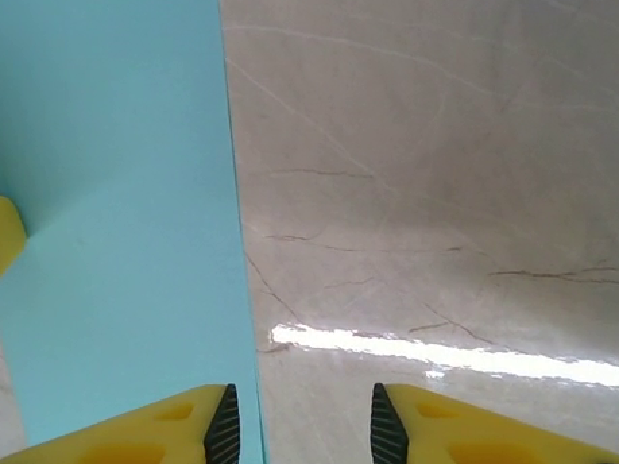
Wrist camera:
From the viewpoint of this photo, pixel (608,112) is 91 millimetres away.
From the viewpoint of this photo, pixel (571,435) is 114 millimetres away.
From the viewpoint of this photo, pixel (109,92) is 139 millimetres away.
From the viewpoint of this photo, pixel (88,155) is 150 millimetres away.
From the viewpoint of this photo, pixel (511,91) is 97 millimetres away.
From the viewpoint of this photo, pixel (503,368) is 115 millimetres away.
